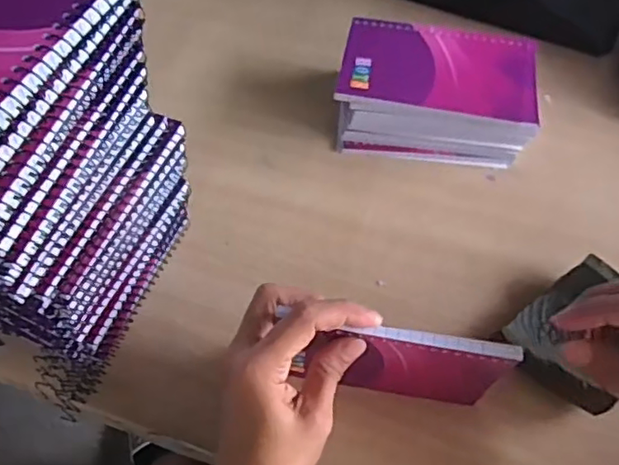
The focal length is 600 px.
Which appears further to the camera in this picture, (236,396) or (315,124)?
(315,124)

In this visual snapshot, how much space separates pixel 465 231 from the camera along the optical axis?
1.521 feet

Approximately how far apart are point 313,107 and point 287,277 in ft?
0.500

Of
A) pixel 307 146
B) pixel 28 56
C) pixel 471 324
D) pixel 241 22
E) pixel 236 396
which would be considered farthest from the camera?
pixel 241 22

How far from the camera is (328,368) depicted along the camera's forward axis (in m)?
0.332

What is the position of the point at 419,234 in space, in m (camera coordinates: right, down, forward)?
(0.078, 0.003, 0.459)

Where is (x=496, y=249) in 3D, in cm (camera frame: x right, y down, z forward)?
(13.2, 1.4, 45.9)

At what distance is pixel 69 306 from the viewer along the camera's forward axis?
30.9 centimetres

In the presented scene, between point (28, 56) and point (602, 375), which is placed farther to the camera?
point (602, 375)

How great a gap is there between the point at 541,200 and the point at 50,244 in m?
0.363

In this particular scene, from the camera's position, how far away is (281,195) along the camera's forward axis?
46.9cm

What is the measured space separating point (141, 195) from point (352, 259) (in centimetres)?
16.9

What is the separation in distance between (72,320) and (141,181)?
0.294ft

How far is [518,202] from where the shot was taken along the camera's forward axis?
48.3 cm

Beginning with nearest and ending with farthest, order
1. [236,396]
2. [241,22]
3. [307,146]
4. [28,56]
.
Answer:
[28,56], [236,396], [307,146], [241,22]

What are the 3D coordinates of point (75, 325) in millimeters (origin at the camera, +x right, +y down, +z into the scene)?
(-135, 54, 325)

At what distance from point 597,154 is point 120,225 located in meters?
0.378

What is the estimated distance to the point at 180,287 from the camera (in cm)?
42.1

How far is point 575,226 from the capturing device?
474mm

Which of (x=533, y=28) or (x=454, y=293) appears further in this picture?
(x=533, y=28)

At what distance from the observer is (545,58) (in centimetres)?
56.8

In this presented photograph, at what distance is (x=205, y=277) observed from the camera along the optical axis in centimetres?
42.8

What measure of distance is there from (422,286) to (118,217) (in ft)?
0.723
